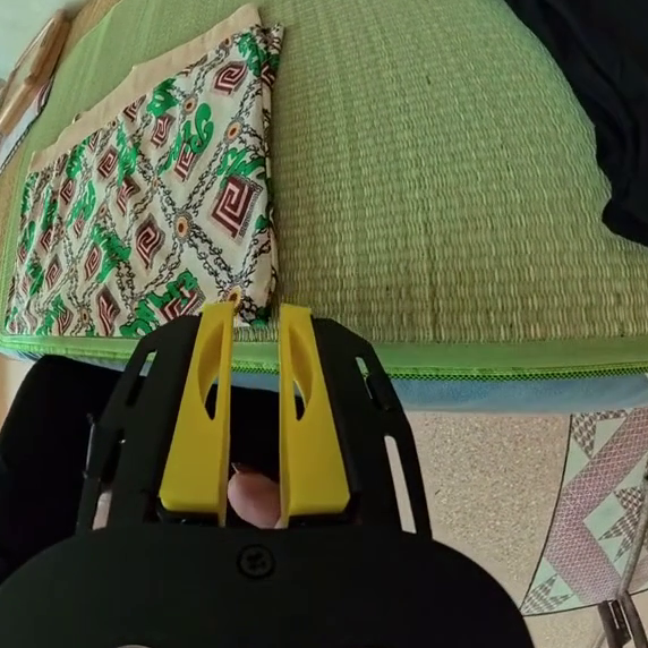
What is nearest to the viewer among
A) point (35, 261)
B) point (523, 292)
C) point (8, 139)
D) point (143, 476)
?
point (143, 476)

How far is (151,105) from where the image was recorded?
0.303m

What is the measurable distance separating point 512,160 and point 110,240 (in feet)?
1.327

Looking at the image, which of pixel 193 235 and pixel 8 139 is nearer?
pixel 193 235

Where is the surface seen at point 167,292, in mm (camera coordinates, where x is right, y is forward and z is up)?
(-140, 260, 28)

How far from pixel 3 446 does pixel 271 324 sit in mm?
483

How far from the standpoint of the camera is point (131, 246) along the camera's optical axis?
0.296m

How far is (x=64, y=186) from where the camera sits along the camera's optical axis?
14.66 inches

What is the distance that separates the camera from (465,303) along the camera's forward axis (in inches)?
7.38

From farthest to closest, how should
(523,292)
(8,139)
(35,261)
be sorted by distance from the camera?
(8,139) → (35,261) → (523,292)

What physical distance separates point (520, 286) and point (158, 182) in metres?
0.332

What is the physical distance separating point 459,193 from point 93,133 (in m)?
0.514

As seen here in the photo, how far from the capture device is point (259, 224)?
0.222 meters

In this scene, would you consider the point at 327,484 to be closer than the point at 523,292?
Yes

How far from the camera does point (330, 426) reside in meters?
0.077

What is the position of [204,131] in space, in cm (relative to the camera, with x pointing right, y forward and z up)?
(-10.7, 25.6, 18.5)

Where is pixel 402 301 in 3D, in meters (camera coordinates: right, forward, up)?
(0.050, 0.200, 0.014)

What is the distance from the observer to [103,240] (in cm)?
31.4

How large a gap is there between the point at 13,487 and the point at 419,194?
0.610m

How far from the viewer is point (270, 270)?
0.218 metres

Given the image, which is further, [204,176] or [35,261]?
[35,261]

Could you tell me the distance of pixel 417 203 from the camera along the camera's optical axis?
20.3 centimetres

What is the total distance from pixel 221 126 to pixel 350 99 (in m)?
0.120
